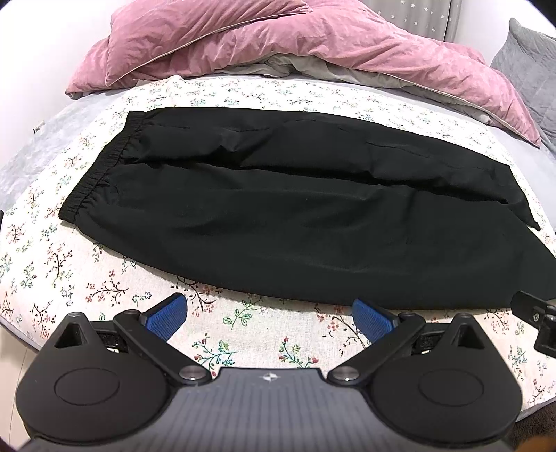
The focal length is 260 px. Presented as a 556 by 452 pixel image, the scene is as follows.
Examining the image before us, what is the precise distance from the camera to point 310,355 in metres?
0.219

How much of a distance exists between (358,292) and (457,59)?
0.959 m

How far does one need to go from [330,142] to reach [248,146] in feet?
0.387

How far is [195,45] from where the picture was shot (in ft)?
1.958

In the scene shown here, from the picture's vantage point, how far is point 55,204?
0.324 meters

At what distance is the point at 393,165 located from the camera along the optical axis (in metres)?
0.334

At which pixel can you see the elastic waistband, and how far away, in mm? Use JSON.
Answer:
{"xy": [101, 167], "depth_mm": 358}

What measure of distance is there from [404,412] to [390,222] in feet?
0.947

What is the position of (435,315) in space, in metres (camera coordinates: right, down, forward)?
(0.179, 0.080, 0.237)

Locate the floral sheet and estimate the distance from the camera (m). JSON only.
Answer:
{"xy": [70, 264], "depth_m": 0.260}

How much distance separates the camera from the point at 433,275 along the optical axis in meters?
0.255

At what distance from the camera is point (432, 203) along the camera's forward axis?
0.305 metres

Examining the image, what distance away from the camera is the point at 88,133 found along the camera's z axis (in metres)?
0.468

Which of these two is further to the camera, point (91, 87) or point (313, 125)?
point (91, 87)

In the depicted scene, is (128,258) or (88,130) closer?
(128,258)

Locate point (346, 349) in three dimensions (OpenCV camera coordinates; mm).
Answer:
(70, 100, 222)

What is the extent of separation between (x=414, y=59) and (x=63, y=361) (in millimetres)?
917

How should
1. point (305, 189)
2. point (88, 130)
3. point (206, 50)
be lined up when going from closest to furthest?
point (305, 189) → point (88, 130) → point (206, 50)

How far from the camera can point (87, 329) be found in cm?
7.5
